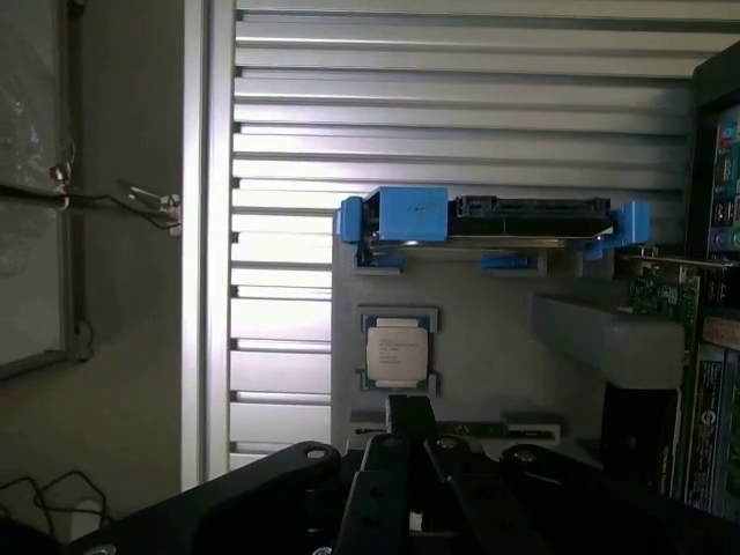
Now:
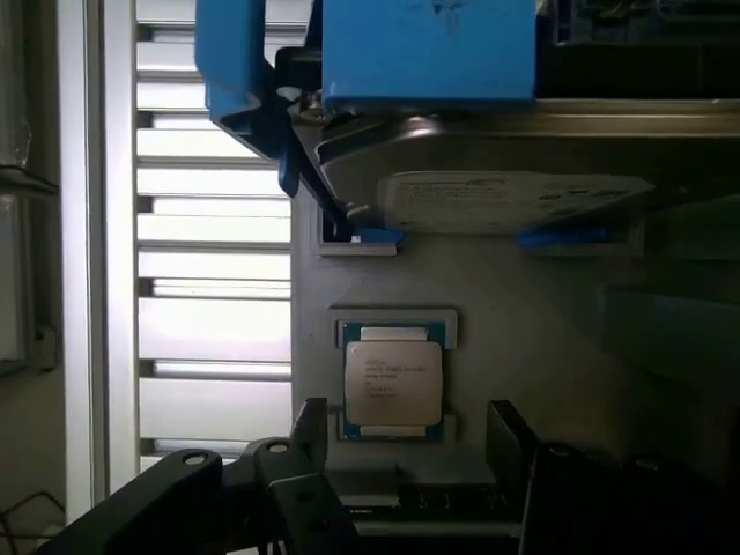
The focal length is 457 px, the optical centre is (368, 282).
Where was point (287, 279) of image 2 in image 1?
[329, 287]
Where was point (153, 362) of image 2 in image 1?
[237, 340]
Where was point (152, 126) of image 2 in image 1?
[241, 186]
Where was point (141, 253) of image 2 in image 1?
[233, 269]
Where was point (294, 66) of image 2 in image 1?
[369, 223]
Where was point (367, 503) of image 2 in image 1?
[380, 427]
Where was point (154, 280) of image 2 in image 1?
[238, 286]
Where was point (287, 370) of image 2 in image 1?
[327, 346]
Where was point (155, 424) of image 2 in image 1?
[239, 382]
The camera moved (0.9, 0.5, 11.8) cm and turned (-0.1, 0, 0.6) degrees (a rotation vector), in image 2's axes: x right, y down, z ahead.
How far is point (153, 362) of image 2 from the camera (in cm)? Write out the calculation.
Same point in image 1: (237, 340)
Lens distortion: small
With the camera's turn undone = (237, 340) rotated by (0.1, 0, -0.6) degrees = (238, 341)
Parallax in x = 238 - 153 = 85 px
Pixels from centre = 238 - 368 = -130 px
Depth = (focal length * move right - pixels from centre * move ahead) / parallax = (457 * 0.9 - (-130) * 11.8) / 85 = (411.3 - (-1534)) / 85 = 1945.3 / 85 = 22.9 cm
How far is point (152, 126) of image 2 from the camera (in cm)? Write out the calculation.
Same point in image 1: (241, 186)
Lens distortion: small
With the camera's turn undone = (241, 186) rotated by (0.1, 0, -0.6) degrees = (240, 187)
Parallax in x = 240 - 152 = 88 px
Pixels from centre = 240 - 368 = -128 px
Depth = (focal length * move right - pixels from centre * move ahead) / parallax = (457 * 0.9 - (-128) * 11.8) / 88 = (411.3 - (-1510.4)) / 88 = 1921.7 / 88 = 21.8 cm
